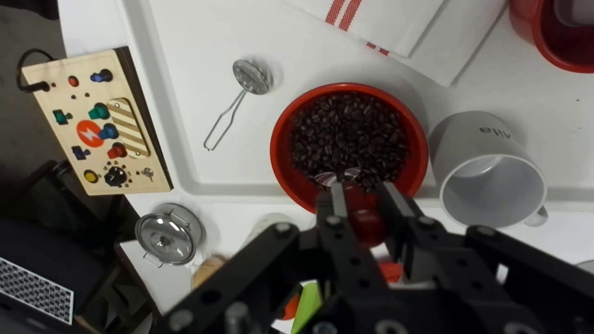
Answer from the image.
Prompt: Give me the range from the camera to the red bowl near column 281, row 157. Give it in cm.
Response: Somewhere near 38.9 centimetres.

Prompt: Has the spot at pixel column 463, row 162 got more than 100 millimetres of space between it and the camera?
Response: Yes.

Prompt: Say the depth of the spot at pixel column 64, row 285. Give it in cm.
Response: 112.5 centimetres, roughly.

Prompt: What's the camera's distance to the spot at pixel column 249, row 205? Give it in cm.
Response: Close to 49.4 centimetres.

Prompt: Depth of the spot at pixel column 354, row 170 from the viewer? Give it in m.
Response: That's 0.398 metres.

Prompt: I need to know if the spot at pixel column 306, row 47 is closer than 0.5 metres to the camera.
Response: Yes.

